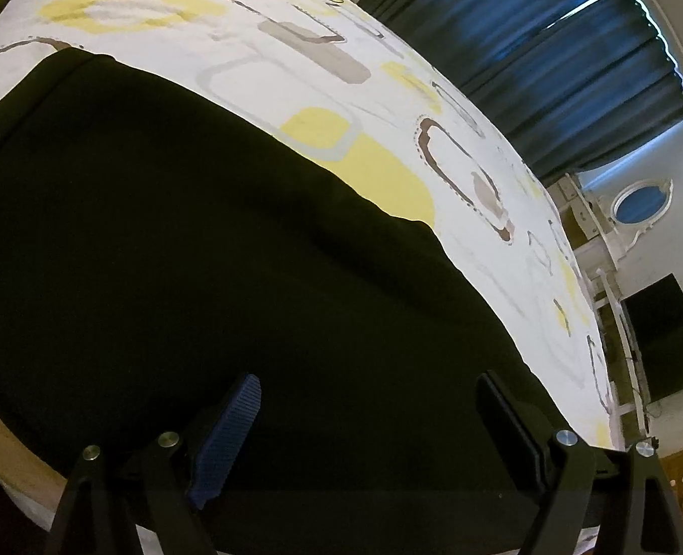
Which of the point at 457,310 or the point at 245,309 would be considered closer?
the point at 245,309

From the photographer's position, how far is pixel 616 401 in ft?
3.71

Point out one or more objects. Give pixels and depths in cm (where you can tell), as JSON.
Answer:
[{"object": "black screen", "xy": [667, 338]}, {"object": "patterned bedsheet", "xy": [315, 57], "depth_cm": 36.9}, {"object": "black pants", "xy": [215, 258], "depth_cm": 13.7}]

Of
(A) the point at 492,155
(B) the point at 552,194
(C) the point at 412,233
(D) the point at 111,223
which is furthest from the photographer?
(B) the point at 552,194

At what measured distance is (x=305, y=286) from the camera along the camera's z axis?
0.16m

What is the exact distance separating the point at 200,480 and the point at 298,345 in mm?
87

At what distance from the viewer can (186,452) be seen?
66mm

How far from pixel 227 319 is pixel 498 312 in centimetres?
28.9

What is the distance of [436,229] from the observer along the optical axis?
1.006 ft

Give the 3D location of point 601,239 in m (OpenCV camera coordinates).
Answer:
(2.066, -0.342, 1.797)

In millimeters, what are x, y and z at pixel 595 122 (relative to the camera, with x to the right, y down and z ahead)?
(2511, -1633, 2015)

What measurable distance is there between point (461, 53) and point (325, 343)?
10.037 ft

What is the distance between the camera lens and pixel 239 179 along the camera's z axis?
0.17 m

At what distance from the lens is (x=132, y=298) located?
104mm

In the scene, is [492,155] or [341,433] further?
[492,155]

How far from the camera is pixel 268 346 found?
13.2 centimetres

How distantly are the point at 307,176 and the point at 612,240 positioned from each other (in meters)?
2.95

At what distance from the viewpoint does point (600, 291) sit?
1.73 metres
